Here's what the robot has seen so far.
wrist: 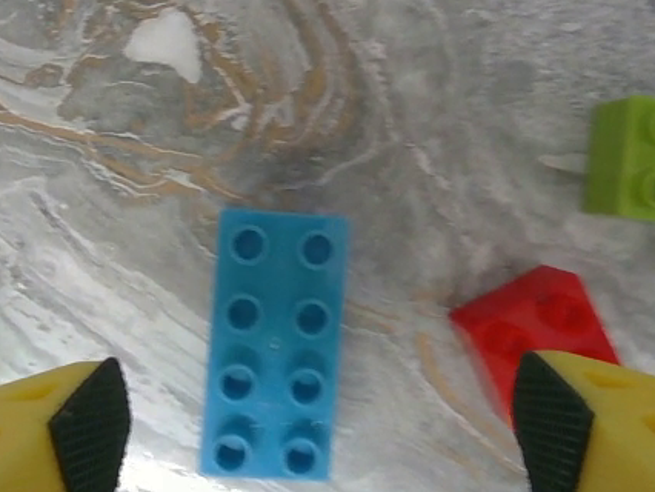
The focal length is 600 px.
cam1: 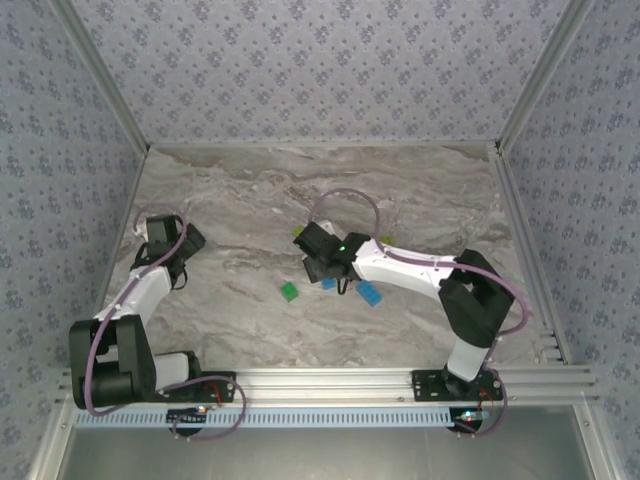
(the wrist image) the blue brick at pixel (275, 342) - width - 3 cm.
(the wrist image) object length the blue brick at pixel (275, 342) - 6 cm.
